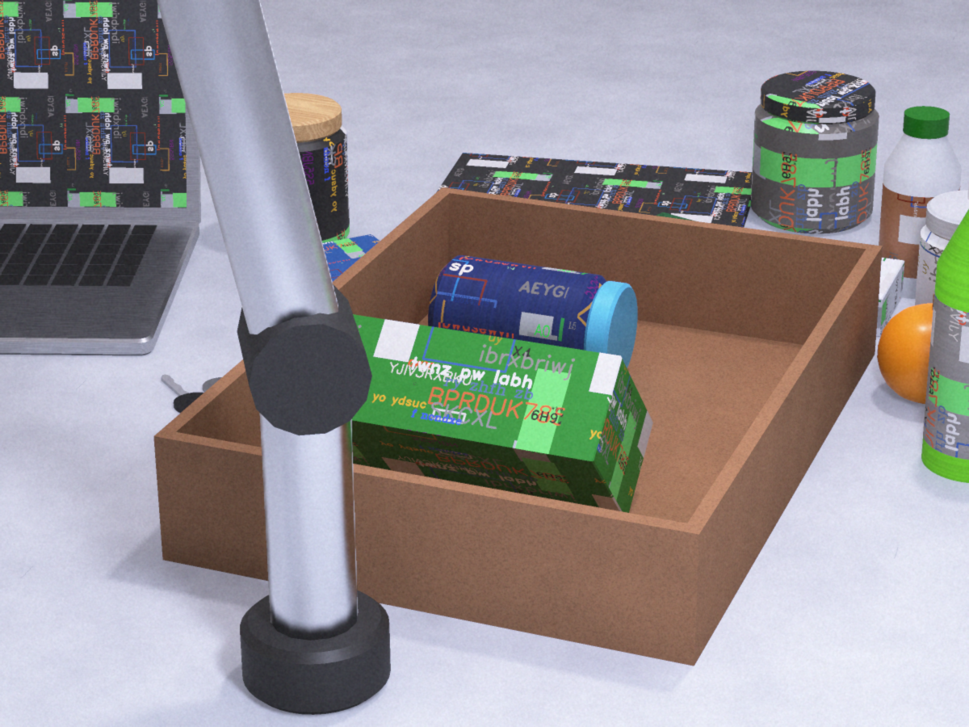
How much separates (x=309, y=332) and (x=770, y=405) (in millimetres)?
321

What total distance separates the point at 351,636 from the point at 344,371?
146mm

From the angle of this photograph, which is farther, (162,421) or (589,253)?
(589,253)

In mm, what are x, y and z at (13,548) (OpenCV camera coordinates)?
(-258, 101, 1280)

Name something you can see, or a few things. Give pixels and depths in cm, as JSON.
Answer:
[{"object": "bottle", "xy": [915, 186], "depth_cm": 155.3}]

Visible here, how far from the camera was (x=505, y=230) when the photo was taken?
1.56 meters

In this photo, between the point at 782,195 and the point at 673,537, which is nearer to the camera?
the point at 673,537

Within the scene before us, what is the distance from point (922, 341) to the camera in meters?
1.40

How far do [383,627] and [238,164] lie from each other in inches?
9.97

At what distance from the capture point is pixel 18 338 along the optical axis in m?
1.51

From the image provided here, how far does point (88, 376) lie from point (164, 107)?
0.28m

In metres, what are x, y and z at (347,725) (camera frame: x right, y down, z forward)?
(-0.066, 0.174, 1.121)

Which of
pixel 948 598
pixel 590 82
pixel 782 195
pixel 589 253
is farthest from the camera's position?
pixel 590 82

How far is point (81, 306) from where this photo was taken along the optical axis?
61.12 inches

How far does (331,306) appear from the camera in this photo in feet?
3.50

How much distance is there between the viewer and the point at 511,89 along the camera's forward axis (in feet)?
6.57

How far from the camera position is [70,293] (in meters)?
1.57

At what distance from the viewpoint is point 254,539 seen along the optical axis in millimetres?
1238
